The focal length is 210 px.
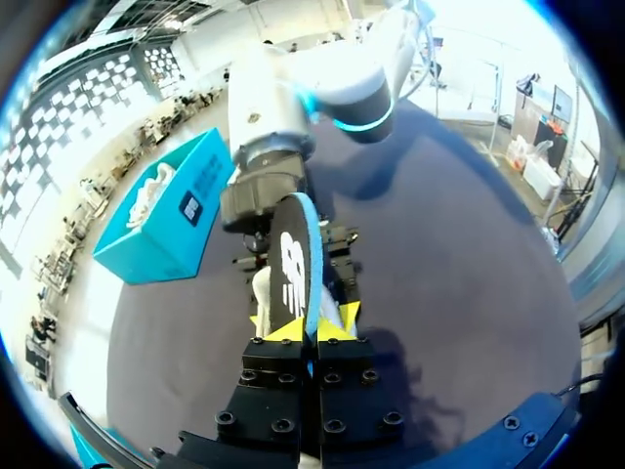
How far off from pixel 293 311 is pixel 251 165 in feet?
0.49

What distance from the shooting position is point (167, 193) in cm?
28.5

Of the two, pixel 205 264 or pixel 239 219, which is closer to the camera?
pixel 239 219

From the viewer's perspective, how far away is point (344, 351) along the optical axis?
78 millimetres

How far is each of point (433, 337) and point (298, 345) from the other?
18.9 cm

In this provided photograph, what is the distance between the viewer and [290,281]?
0.12 meters

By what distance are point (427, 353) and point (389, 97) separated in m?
0.31

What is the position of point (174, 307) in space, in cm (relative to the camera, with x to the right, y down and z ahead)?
(-24.9, 12.4, 30.3)

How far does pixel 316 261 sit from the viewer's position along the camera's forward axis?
10.2 centimetres

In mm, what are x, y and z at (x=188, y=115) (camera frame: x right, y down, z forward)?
(-4529, -4590, 5678)

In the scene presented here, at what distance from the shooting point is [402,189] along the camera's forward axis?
32.9 centimetres

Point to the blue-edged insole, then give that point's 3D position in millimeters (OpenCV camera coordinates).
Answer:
(294,265), at (-9, 15, 115)

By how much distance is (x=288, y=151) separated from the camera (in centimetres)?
19.1

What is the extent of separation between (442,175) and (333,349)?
1.264 ft

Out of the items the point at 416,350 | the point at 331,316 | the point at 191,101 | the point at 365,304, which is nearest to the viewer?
the point at 331,316

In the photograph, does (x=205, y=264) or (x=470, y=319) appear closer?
(x=470, y=319)

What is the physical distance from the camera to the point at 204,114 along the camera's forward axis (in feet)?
17.16

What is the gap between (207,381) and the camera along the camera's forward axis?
21.2cm
